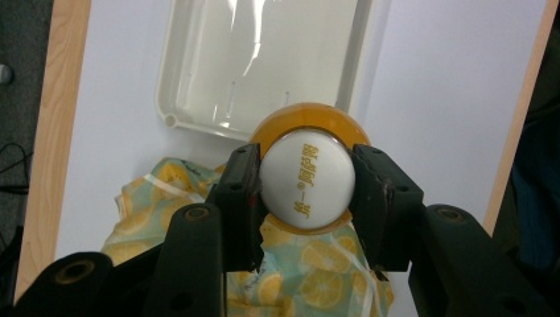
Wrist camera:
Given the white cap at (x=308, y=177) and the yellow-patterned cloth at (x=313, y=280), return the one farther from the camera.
yellow-patterned cloth
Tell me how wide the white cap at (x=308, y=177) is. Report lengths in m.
0.031
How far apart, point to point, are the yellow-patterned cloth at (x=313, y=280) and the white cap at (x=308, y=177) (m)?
0.251
